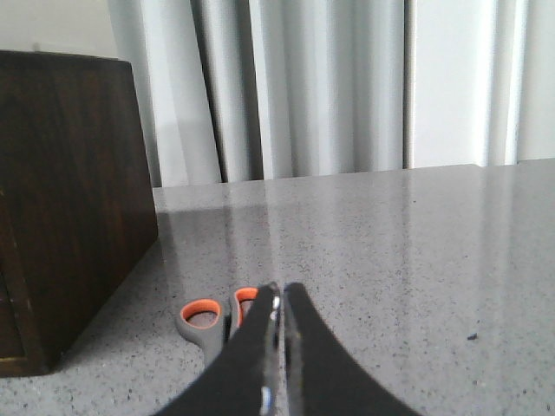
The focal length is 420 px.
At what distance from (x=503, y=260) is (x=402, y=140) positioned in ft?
1.342

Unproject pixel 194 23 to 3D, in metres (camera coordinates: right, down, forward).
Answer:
(-0.143, -0.290, 0.708)

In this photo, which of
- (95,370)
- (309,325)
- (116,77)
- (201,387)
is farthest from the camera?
(116,77)

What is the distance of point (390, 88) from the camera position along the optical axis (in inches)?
28.42

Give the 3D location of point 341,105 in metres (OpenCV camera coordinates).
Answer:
(0.104, -0.162, 0.735)

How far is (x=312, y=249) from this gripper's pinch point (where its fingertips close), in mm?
345

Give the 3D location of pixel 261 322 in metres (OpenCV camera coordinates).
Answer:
(-0.004, 0.026, 0.090)

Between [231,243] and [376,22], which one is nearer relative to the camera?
[231,243]

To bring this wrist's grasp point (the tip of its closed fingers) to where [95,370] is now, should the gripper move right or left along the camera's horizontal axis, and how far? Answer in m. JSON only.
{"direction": "left", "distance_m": 0.126}

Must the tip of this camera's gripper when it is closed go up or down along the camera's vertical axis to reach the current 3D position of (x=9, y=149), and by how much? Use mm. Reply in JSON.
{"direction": "up", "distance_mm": 61}

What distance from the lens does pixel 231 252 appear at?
18.38 inches

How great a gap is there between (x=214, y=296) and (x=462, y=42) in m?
0.608

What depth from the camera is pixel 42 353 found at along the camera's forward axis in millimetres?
284

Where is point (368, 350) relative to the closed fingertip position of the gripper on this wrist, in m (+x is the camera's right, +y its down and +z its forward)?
(0.059, 0.070, 0.170)

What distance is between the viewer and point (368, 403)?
0.208ft

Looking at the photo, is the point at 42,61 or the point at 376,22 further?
the point at 376,22

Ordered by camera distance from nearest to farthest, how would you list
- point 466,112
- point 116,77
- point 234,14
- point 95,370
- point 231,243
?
1. point 95,370
2. point 116,77
3. point 231,243
4. point 234,14
5. point 466,112

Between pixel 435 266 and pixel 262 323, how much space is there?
344 mm

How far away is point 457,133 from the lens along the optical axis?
75.4 centimetres

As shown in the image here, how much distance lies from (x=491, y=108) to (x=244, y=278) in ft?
1.873

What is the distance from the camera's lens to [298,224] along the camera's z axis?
536 mm

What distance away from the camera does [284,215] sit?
579 millimetres

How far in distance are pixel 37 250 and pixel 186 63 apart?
19.81 inches

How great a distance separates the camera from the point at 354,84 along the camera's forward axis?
74.4cm

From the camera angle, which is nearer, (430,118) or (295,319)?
(295,319)

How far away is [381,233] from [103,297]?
0.975ft

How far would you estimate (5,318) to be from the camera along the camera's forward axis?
0.901ft
